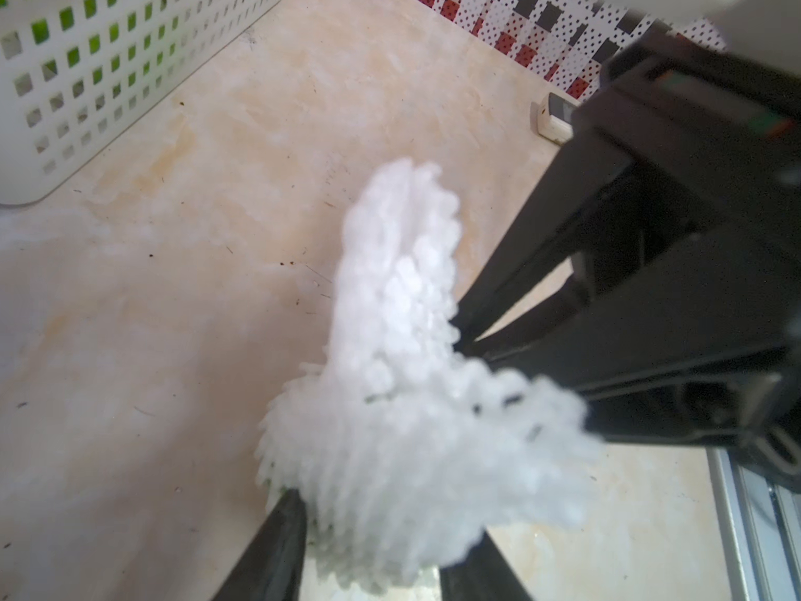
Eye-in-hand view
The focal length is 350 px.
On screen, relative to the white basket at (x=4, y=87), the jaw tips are lower.
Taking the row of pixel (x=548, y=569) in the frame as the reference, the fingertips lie above it.
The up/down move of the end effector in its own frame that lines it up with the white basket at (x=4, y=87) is 3.8 inches up.
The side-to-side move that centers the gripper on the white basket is 4.6 inches to the left.
